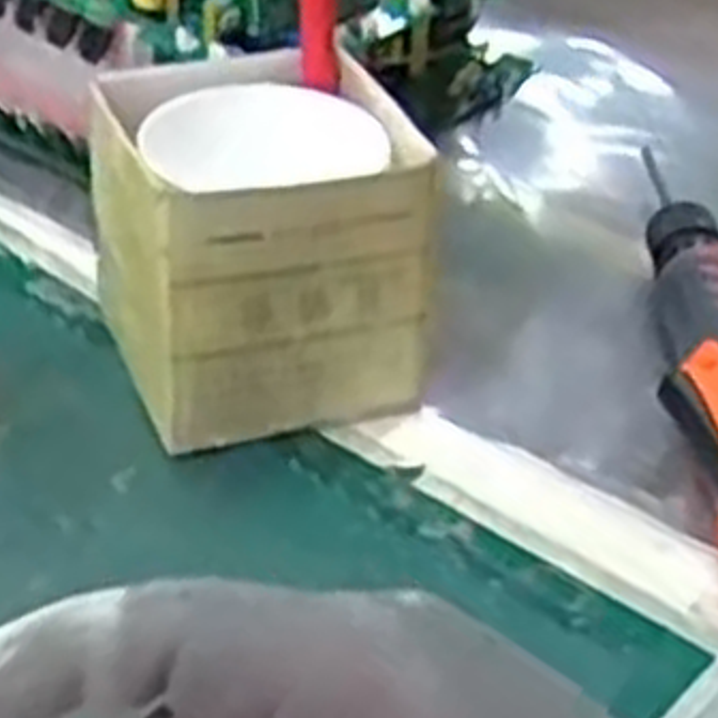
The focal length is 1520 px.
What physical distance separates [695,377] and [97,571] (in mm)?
228

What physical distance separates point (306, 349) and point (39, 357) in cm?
11.8

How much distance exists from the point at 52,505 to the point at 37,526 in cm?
1.3

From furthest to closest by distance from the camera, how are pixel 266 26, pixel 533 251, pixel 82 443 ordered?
pixel 533 251 → pixel 266 26 → pixel 82 443

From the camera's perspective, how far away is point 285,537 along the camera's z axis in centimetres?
54.0

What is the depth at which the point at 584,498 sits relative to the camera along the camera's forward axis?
1.815ft

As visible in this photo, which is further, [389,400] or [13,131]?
[13,131]

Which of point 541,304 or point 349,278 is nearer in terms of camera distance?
point 349,278

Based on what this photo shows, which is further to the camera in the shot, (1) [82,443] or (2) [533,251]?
(2) [533,251]

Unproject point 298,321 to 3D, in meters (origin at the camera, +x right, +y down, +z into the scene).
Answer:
(-0.022, -0.014, 0.549)

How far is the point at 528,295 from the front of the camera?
0.681 metres

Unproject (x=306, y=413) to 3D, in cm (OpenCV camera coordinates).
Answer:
(-2.0, 2.0, 57.8)

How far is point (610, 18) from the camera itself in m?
0.986

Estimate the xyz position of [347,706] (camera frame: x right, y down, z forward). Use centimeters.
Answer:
(-0.2, 5.8, 26.4)

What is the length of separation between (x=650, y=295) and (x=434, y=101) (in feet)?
0.707

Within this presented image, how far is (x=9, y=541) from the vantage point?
1.721 feet

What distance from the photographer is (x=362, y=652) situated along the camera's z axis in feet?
0.877

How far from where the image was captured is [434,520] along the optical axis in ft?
1.788

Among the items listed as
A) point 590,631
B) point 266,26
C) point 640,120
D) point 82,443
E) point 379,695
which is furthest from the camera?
point 640,120

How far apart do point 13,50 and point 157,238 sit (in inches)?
9.51

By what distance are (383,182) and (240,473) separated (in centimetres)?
12.2

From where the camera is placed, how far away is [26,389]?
1.927 ft

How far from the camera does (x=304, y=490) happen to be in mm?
560
